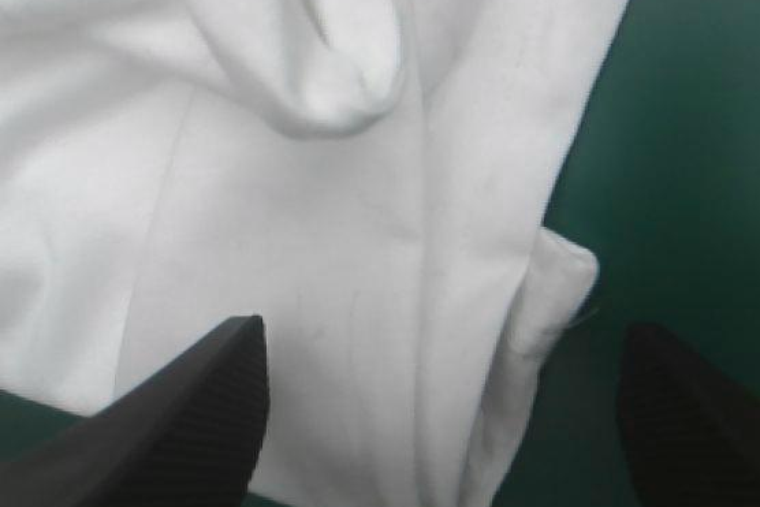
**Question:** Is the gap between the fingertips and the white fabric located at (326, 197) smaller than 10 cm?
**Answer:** Yes.

